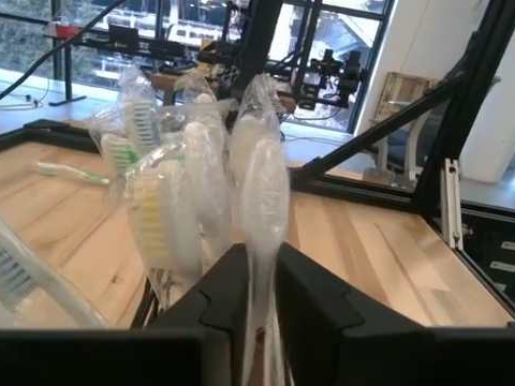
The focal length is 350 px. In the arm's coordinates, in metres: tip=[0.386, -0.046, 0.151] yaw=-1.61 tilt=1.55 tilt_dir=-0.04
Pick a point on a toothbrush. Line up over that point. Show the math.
Toothbrush: at (162, 221)
Spot straight below the gripper: (262, 256)
Error right in the picture ≈ -0.032 m
Error up in the picture ≈ 0.000 m
Picture right, in the arm's axes = (cos(yaw), sin(yaw)) = (cos(-1.61), sin(-1.61)) = (-0.039, -0.999)
Picture up, in the arm's axes = (-sin(yaw), cos(yaw)) = (0.999, -0.039)
Move = error right * picture right + error up * picture up = -0.032 * (-0.039, -0.999) + 0.000 * (0.999, -0.039) = (0.001, 0.032) m
New position = tip + move = (0.386, -0.046) + (0.001, 0.032) = (0.387, -0.014) m
Distance to move = sqrt(0.001^2 + 0.032^2) = 0.032 m
Lined up before moving (within 0.02 m)? 0.032 >= 0.02, so no
